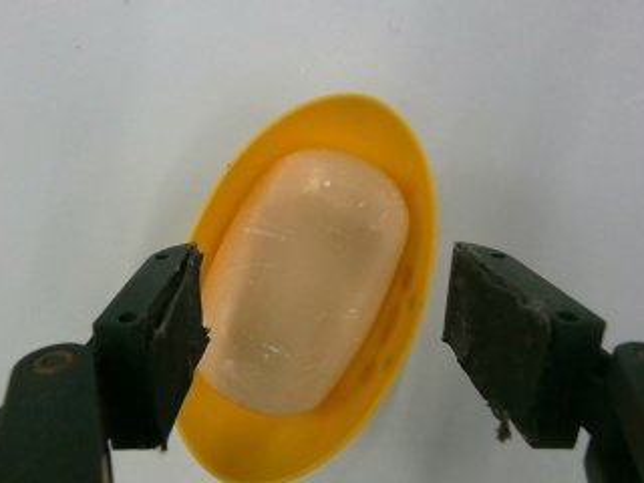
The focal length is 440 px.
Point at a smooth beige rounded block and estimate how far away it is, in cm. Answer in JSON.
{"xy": [302, 266], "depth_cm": 14.4}
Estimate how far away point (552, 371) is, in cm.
6.8
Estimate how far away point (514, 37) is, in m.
0.187
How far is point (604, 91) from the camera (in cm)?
18.5
